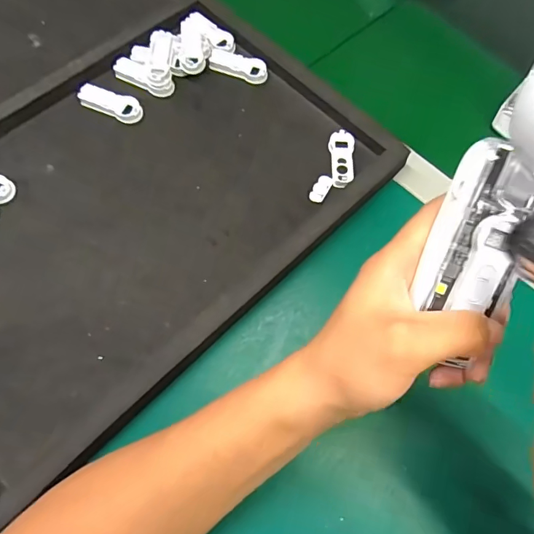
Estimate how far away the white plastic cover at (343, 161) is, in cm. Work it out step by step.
Edges: (341, 128), (341, 188)
Real size: about 5.5 cm
Size in pixels = 188 - 128 = 60 px
Focal length: about 420 px
Depth = focal length * real size / size in pixels = 420 * 5.5 / 60 = 38.5 cm
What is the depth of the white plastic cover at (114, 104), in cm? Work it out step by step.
Edges: (79, 89), (143, 117)
Real size: about 6.4 cm
Size in pixels = sqrt((143 - 79)^2 + (117 - 89)^2) = 70 px
Depth = focal length * real size / size in pixels = 420 * 6.4 / 70 = 38.4 cm
